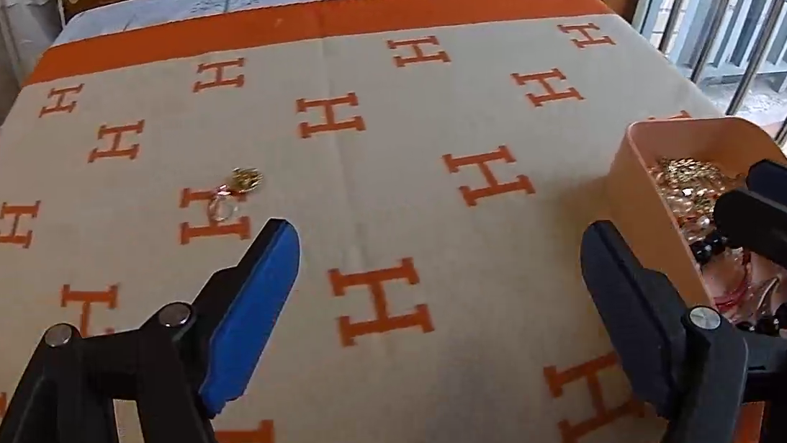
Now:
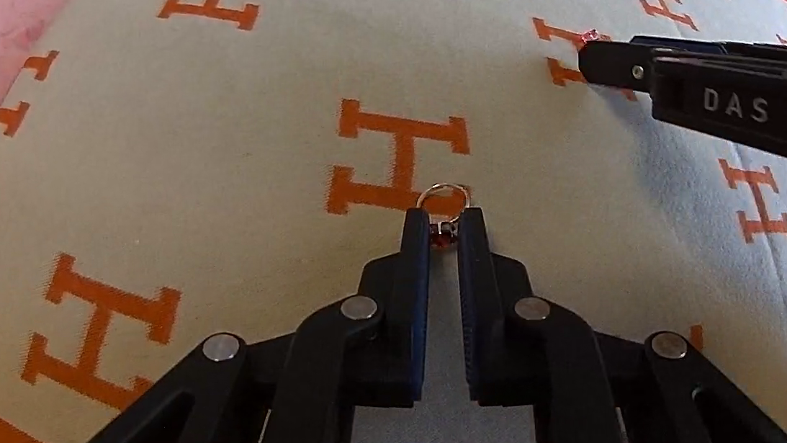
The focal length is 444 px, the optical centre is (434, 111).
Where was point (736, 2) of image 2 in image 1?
[458, 61]
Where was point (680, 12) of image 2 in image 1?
[349, 117]
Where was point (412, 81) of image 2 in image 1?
[96, 264]
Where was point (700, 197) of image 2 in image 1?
[294, 310]
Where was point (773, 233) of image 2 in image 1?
[397, 327]
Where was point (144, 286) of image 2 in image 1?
out of view
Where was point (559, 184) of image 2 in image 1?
hidden
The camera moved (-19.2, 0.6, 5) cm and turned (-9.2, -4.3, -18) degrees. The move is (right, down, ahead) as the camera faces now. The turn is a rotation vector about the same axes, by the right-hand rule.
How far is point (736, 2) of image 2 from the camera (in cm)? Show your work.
In image 1: (458, 61)
Lens distortion: too large to triangulate
Estimated depth ≈ 31.0 cm
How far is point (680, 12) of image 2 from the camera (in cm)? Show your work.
In image 1: (349, 117)
Lens distortion: too large to triangulate
Estimated depth ≈ 26.1 cm
